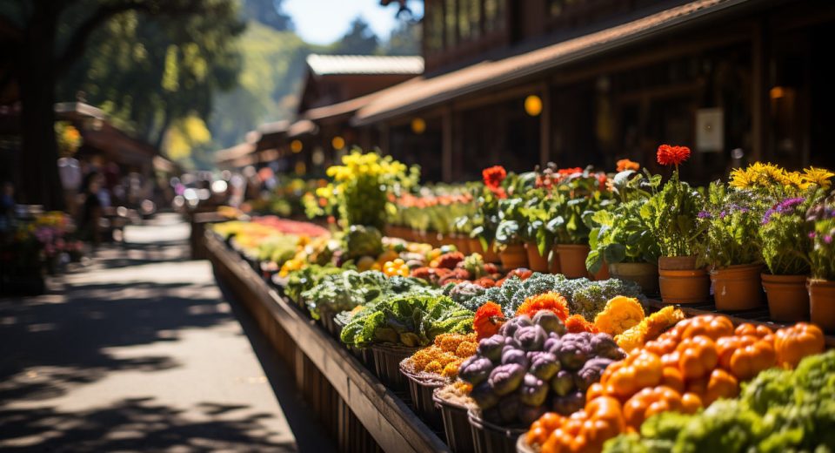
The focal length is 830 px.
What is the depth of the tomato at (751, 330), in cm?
290.4
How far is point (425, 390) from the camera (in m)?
3.67
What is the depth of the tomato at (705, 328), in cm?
288.5
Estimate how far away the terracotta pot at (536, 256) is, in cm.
571.5
